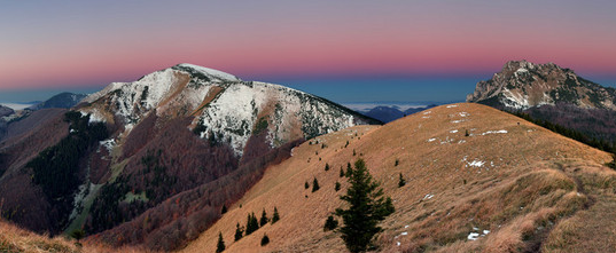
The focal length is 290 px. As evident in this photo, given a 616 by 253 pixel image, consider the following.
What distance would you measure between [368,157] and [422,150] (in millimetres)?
12047

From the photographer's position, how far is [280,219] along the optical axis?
43639 millimetres

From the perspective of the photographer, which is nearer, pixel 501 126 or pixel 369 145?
pixel 501 126

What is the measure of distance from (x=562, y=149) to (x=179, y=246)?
243ft

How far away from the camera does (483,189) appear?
2186 centimetres

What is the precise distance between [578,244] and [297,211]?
35511 mm

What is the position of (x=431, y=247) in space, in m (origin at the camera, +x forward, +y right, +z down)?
(12.01, 5.24, 5.21)

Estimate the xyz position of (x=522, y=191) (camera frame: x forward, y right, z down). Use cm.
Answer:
(1653, 1228, 384)

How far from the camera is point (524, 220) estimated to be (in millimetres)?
11592

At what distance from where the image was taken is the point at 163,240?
234ft

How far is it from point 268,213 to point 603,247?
160 ft

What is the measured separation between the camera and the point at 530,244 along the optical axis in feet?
31.4

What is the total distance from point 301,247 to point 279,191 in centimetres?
4057

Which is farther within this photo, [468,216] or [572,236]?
[468,216]

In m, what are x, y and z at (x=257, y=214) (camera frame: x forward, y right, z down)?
(54.60, -9.77, 17.28)

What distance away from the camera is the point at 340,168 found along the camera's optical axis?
52.6 metres

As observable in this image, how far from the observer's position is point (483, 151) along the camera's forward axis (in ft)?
111

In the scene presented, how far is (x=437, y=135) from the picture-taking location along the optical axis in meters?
47.2

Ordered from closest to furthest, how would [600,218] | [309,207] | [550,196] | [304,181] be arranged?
[600,218] → [550,196] → [309,207] → [304,181]

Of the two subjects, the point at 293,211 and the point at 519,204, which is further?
the point at 293,211

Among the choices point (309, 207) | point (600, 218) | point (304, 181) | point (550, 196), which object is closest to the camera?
point (600, 218)

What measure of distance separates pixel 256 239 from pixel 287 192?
18796 mm

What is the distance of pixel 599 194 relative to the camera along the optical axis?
46.9 ft
